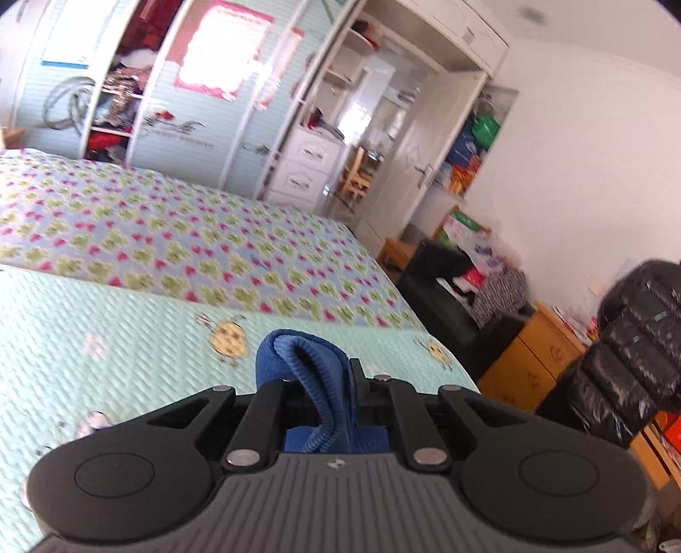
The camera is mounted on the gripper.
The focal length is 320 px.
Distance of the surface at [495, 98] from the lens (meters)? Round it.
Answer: 2.01 m
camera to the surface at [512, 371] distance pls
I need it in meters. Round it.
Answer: 1.17 m
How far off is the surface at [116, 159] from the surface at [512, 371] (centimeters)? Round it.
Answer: 258 cm
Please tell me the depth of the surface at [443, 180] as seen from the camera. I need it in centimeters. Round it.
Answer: 241 cm
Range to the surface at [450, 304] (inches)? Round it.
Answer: 61 in
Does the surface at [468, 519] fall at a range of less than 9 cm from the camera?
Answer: yes
